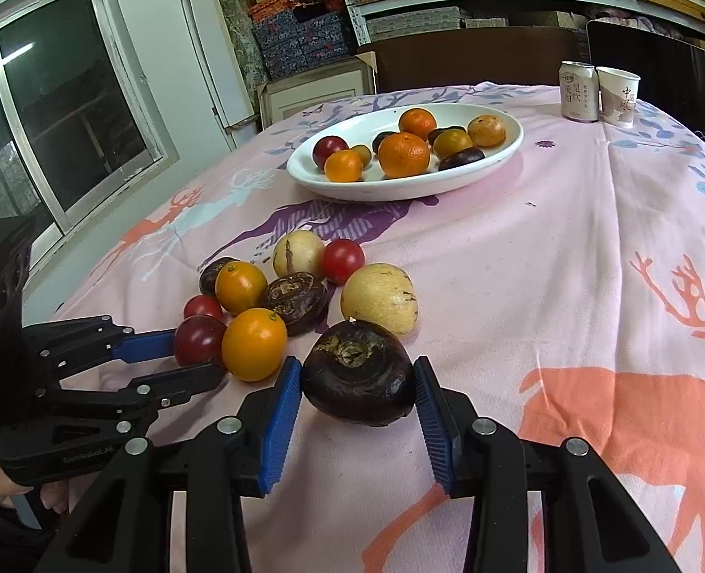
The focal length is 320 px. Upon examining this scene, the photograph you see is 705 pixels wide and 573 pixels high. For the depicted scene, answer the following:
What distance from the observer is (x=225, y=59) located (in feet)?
3.998

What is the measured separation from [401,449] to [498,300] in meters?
0.097

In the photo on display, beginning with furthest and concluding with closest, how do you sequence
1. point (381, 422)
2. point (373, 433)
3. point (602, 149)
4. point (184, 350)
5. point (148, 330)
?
point (602, 149) → point (148, 330) → point (184, 350) → point (373, 433) → point (381, 422)

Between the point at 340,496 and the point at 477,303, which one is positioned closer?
the point at 340,496

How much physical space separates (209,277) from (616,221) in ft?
1.034

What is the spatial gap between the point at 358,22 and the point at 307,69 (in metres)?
0.350

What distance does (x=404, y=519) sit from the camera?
0.099 metres

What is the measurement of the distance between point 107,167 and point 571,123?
1.565 m

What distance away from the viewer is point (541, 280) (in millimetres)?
168

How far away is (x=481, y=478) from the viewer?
0.063 meters

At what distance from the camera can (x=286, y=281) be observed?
0.199 meters

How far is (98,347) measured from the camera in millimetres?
150

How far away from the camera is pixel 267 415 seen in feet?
0.283

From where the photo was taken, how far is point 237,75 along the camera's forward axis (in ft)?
4.311

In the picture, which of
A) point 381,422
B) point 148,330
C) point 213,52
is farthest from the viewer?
point 213,52

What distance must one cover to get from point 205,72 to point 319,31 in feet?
1.882

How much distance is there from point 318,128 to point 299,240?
441 millimetres

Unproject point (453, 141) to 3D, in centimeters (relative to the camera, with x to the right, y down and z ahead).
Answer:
(9.2, -13.2, 26.3)

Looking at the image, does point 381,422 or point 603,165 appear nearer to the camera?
point 381,422

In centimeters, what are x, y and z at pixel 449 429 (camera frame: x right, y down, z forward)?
(2.6, 3.8, 7.8)

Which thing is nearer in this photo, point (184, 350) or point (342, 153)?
point (184, 350)

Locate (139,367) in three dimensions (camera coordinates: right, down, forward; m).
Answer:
(-0.163, 0.062, 0.203)

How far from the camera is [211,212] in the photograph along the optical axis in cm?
37.8
